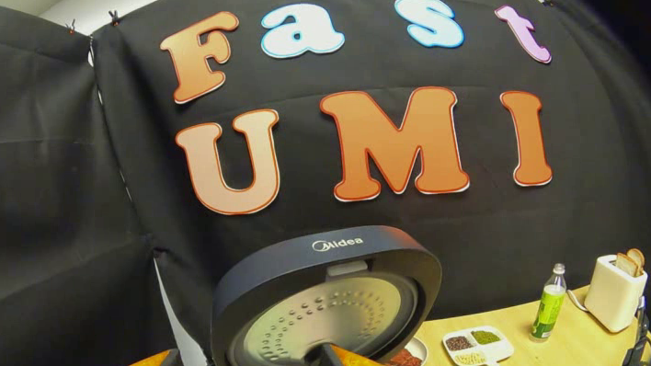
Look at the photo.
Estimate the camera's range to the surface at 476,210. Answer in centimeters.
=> 74.0 cm
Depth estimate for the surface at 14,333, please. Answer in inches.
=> 9.6 in
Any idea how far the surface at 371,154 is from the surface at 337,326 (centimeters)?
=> 55.4 cm
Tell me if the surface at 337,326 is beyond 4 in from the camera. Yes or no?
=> yes
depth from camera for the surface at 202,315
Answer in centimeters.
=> 95.8 cm
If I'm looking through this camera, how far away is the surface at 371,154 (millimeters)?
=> 755 mm
